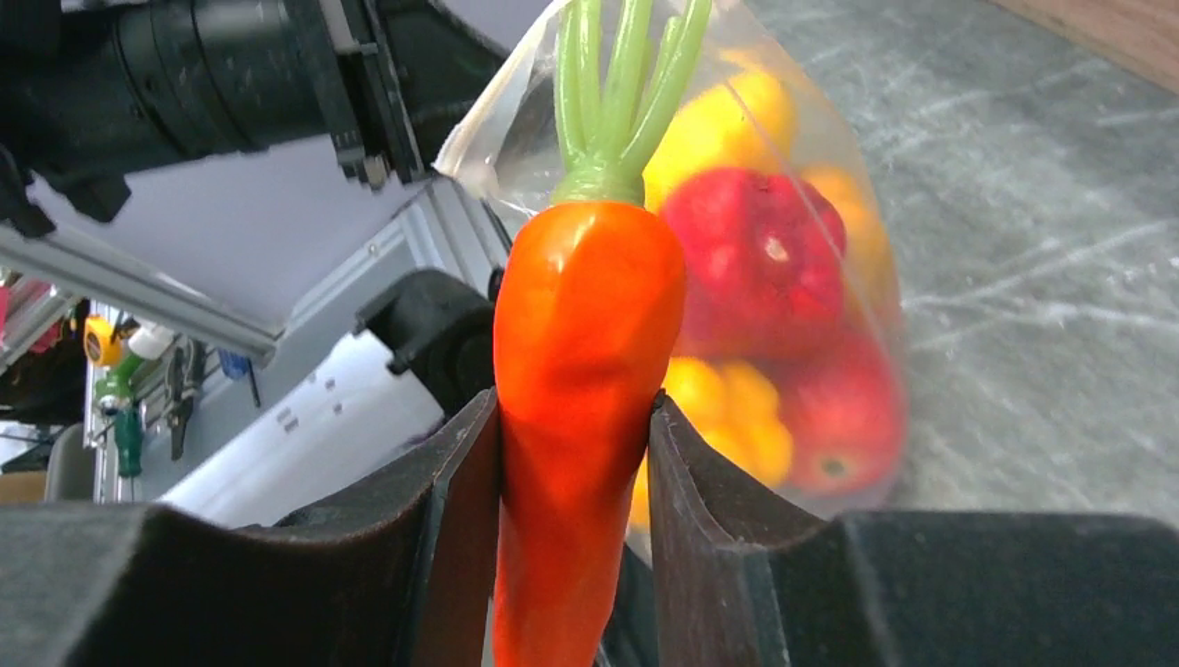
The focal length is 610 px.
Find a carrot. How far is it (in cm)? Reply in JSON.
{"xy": [591, 292], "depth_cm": 11.8}
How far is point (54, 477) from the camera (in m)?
0.767
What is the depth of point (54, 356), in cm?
103.6
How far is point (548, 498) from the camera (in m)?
0.128
